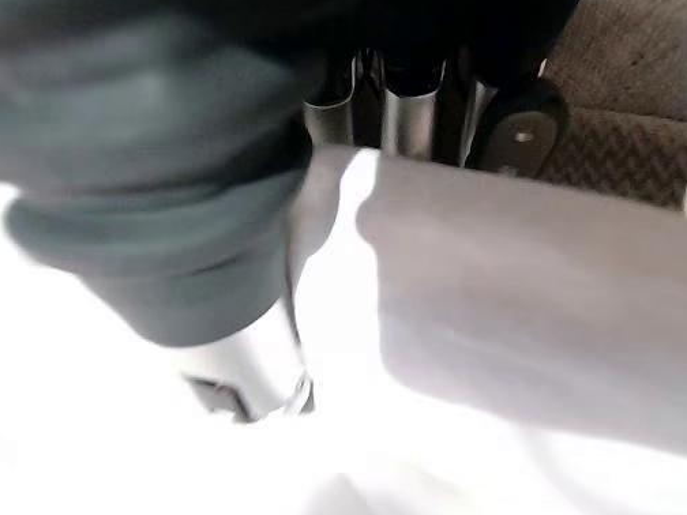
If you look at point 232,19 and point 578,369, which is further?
point 578,369

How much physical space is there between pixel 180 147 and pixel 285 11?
2.6cm

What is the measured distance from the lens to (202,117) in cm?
6.4

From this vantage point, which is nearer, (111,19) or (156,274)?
(111,19)

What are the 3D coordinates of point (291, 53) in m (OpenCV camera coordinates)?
(-0.008, -0.033, 0.070)

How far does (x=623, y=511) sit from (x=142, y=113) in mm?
136

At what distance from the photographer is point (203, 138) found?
0.216 ft

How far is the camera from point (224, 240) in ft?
0.246

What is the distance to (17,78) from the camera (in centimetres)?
5.9

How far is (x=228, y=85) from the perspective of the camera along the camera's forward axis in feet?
0.211

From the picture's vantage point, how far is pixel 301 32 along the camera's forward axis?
2.74 inches

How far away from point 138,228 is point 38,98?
2.2 cm

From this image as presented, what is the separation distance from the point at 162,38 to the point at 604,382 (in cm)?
10.8

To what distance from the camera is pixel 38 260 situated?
0.248ft

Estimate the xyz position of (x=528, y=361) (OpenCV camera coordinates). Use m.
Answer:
(0.044, 0.025, 0.096)

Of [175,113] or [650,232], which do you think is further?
[650,232]

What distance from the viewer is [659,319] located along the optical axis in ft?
0.303

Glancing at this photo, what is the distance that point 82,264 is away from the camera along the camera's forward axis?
0.074m

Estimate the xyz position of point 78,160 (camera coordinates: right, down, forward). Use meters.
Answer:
(-0.039, -0.014, 0.064)

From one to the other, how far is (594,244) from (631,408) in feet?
0.129

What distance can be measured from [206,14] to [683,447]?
126 millimetres
